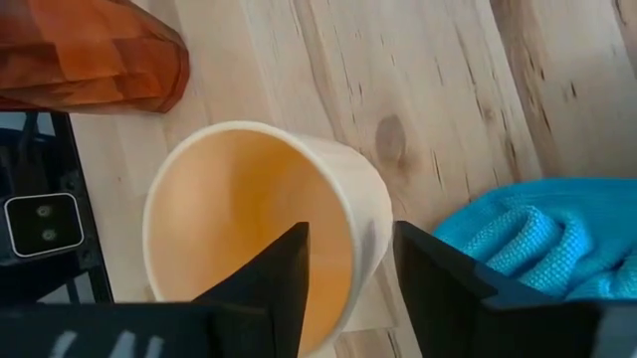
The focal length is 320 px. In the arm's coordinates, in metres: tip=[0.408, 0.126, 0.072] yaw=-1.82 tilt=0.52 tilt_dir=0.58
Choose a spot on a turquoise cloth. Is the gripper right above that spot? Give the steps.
Turquoise cloth: pixel (547, 229)
Going straight down, the gripper lands at: (399, 211)
Offset right in the picture ≈ 0.066 m
Offset up in the picture ≈ -0.003 m
Picture right, in the arm's axes = (cos(yaw), sin(yaw)) = (cos(-1.82), sin(-1.82)) = (-0.247, -0.969)
Picture up, in the arm's axes = (-sin(yaw), cos(yaw)) = (0.969, -0.247)
Move = offset right · picture right + offset up · picture up = 0.066 · (-0.247, -0.969) + (-0.003) · (0.969, -0.247) = (-0.019, -0.063) m
New position = tip + move = (0.408, 0.126) + (-0.019, -0.063) = (0.389, 0.063) m
Length of the move = √((-0.019)² + (-0.063)²) = 0.066 m
Lined up (within 0.02 m)? 0.066 ≥ 0.02, so no
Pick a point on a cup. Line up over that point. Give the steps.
Cup: pixel (251, 178)
Going straight down, the gripper lands at: (399, 211)
Offset right in the picture ≈ -0.052 m
Offset up in the picture ≈ 0.019 m
Picture right, in the arm's axes = (cos(yaw), sin(yaw)) = (cos(-1.82), sin(-1.82)) = (-0.247, -0.969)
Picture up, in the arm's axes = (-sin(yaw), cos(yaw)) = (0.969, -0.247)
Move = offset right · picture right + offset up · picture up = -0.052 · (-0.247, -0.969) + 0.019 · (0.969, -0.247) = (0.031, 0.046) m
New position = tip + move = (0.408, 0.126) + (0.031, 0.046) = (0.439, 0.172) m
Length of the move = √(0.031² + 0.046²) = 0.055 m
Lined up before moving (within 0.02 m)? 0.055 ≥ 0.02, so no
